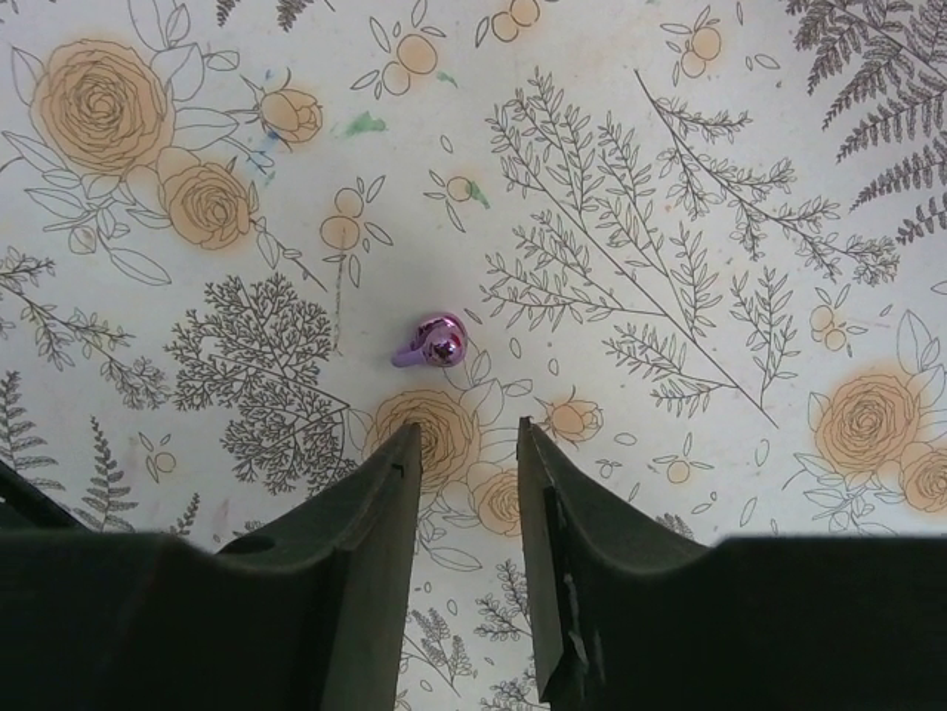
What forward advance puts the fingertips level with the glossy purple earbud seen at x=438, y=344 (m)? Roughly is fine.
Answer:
0.04 meters
